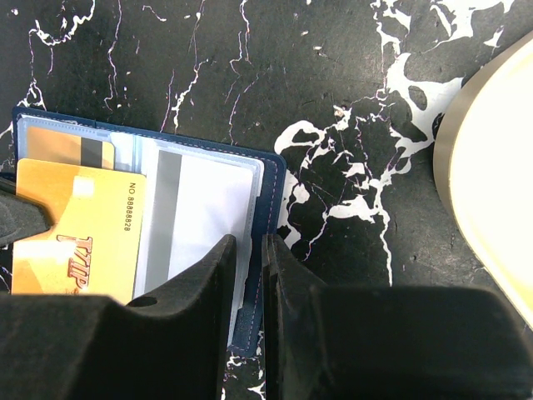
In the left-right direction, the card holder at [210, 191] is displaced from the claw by 2 cm left.
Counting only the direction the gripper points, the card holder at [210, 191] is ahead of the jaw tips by 2 cm.
